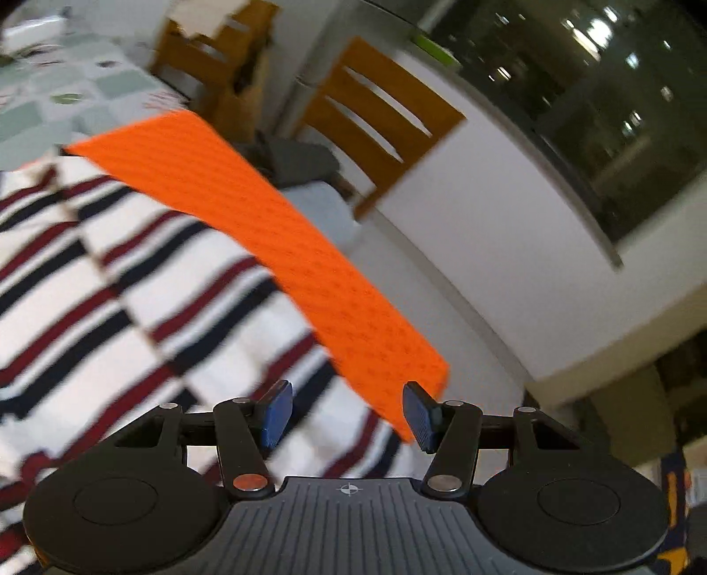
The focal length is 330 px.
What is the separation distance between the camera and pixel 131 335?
8.56 inches

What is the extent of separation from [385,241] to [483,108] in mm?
877

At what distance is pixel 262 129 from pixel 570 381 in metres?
2.105

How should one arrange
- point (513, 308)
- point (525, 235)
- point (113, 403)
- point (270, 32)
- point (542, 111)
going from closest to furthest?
point (113, 403), point (270, 32), point (542, 111), point (525, 235), point (513, 308)

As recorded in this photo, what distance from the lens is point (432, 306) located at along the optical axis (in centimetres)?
170.3

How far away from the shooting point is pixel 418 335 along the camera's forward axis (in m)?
0.387

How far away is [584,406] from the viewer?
6.621 ft

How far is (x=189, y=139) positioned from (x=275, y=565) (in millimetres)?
456

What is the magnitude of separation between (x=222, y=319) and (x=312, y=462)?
0.133 m

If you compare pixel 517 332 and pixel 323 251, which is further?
pixel 517 332

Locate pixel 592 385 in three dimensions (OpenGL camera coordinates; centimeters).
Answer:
(148.1, -47.0, -158.5)

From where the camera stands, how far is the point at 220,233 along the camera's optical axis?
0.922 feet

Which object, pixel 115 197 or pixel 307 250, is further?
pixel 307 250

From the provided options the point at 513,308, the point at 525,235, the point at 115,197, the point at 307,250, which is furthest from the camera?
the point at 513,308

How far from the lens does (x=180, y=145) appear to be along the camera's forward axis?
0.345m

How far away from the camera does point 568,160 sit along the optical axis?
1184 mm

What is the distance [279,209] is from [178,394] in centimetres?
24.5

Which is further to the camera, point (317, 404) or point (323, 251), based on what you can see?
point (323, 251)

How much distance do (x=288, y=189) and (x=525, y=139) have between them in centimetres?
114.4

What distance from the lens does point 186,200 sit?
0.312m

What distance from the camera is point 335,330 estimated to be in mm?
328

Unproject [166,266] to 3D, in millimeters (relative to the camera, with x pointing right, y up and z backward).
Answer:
(-152, 35, -245)

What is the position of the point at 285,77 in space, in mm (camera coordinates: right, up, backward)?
(-230, 831, -966)
